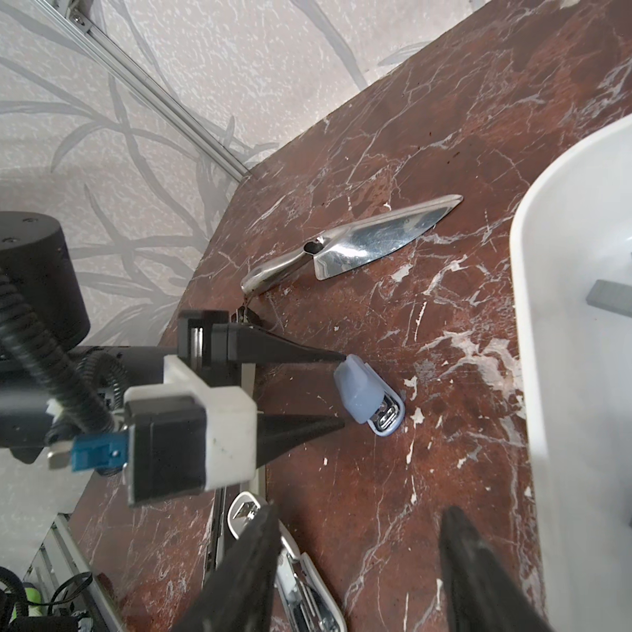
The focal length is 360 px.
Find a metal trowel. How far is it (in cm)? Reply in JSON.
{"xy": [370, 241], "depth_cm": 34.6}
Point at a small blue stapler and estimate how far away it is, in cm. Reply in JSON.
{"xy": [367, 399], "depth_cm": 23.1}
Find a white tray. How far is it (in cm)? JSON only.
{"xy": [526, 328], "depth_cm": 14.3}
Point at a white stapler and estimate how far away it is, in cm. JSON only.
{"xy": [299, 574], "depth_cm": 22.4}
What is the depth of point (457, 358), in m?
0.24
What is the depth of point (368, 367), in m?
0.28
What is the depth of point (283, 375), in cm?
35.9
